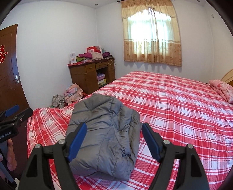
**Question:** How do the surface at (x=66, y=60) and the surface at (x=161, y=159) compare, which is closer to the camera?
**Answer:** the surface at (x=161, y=159)

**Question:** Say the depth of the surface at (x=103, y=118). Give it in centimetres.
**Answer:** ~29.9 centimeters

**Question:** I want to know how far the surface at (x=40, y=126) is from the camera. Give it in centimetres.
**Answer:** ~36.2 centimeters

